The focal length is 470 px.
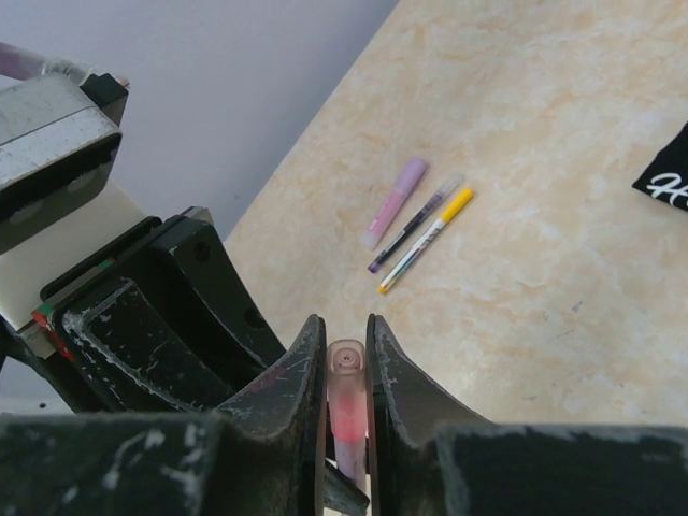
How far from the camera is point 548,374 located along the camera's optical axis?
357 mm

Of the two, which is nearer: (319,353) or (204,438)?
(204,438)

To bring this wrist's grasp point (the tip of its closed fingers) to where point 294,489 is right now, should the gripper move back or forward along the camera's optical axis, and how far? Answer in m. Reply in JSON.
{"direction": "back", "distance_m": 0.090}

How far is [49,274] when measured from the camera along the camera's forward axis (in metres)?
0.154

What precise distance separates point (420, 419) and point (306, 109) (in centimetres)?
75.2

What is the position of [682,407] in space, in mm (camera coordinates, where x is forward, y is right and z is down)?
(295, 225, 100)

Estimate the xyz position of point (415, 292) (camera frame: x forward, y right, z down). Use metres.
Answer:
(0.469, 0.073, 0.035)

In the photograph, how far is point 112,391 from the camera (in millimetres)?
157

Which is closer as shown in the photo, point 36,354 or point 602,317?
point 36,354

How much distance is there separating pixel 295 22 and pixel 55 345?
672 mm

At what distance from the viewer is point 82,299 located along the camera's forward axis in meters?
0.147

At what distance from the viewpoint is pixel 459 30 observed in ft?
1.981

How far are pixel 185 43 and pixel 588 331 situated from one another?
60.7 cm

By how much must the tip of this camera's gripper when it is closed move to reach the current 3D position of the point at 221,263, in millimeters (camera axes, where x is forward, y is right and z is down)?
(28, -48, -19)

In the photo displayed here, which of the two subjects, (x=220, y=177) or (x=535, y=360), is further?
(x=220, y=177)

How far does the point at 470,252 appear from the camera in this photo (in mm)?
450

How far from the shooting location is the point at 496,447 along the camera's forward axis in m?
0.033

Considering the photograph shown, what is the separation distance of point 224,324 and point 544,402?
0.280m

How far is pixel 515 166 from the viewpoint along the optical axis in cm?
45.9

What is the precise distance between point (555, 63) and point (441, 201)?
0.620 feet

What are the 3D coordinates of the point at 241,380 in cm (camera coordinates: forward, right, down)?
(17.9, -3.9, 4.7)

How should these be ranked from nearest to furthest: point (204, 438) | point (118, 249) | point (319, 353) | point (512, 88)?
point (204, 438)
point (319, 353)
point (118, 249)
point (512, 88)

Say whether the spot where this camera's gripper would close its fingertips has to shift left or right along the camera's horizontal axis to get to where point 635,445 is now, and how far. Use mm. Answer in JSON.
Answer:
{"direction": "right", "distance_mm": 19}

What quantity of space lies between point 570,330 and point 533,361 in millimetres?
38

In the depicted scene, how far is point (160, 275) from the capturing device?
170 mm

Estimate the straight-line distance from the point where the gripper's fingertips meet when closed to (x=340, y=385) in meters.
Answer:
0.024

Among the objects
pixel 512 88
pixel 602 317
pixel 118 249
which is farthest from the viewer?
pixel 512 88
